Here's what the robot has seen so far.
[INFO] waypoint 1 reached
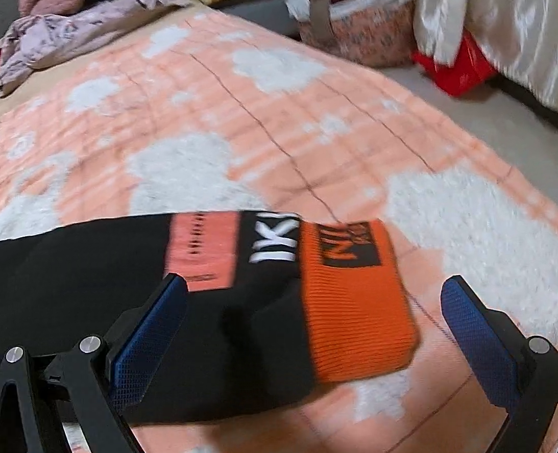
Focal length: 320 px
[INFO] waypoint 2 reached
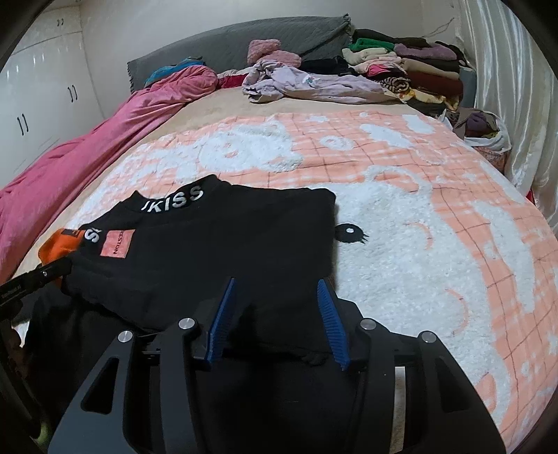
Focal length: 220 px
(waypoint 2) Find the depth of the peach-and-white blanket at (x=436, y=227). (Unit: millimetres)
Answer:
189 mm
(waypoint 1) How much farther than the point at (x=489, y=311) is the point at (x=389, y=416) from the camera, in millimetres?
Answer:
38 mm
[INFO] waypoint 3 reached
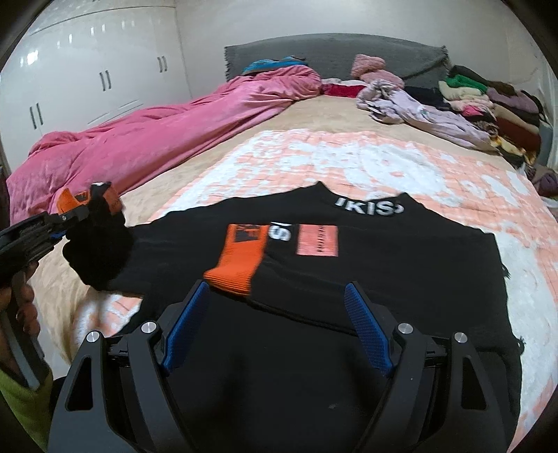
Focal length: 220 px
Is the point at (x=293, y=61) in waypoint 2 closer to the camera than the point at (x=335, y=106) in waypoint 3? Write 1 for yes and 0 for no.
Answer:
0
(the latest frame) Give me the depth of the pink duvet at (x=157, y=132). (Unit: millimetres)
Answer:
526 mm
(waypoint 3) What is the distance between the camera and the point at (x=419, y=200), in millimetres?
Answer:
288 mm
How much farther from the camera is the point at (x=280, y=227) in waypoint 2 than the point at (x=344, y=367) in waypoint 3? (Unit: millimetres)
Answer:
70 mm
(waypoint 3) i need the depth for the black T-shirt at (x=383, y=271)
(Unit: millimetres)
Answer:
191 mm
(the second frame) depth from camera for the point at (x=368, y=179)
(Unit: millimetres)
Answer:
261 mm
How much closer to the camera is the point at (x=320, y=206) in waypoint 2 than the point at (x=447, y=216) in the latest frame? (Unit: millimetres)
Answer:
39 mm
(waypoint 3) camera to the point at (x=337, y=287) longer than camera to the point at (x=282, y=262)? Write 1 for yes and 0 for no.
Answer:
0
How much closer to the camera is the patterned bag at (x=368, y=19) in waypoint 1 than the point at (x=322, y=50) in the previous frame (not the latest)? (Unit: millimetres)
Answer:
327 mm
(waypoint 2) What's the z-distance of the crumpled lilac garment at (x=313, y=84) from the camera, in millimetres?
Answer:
712 mm
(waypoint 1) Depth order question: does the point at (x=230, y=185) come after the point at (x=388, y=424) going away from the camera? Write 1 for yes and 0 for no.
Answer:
1
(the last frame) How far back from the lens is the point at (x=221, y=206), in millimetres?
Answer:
299 mm
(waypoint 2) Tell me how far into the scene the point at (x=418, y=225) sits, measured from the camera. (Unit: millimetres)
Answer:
195 mm
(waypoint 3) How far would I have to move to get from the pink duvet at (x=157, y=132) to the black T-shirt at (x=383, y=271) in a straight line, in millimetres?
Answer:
668 mm
